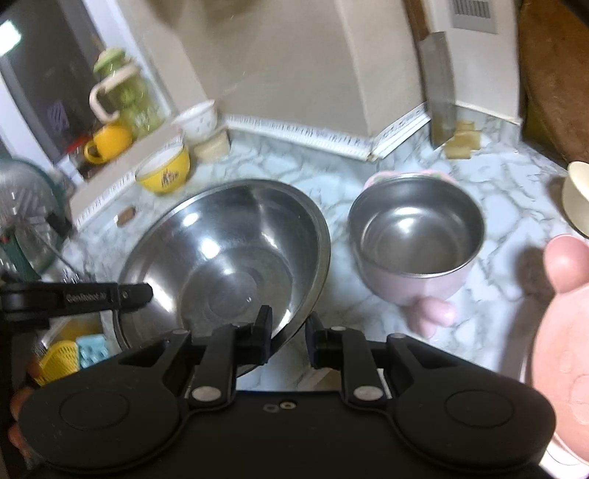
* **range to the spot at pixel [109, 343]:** 0.331 m
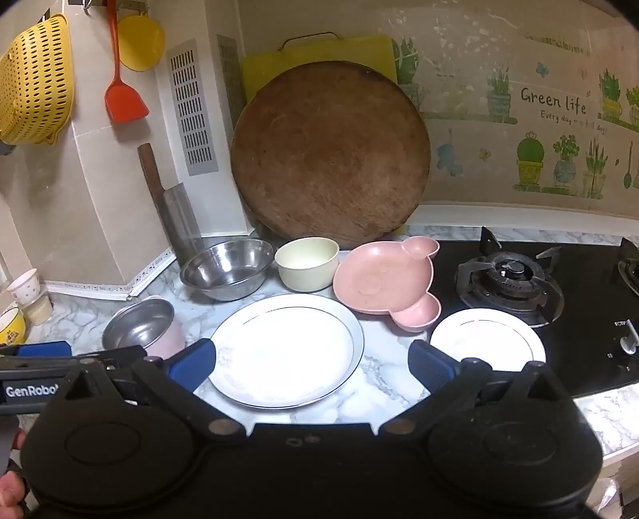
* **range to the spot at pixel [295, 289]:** 0.510 m
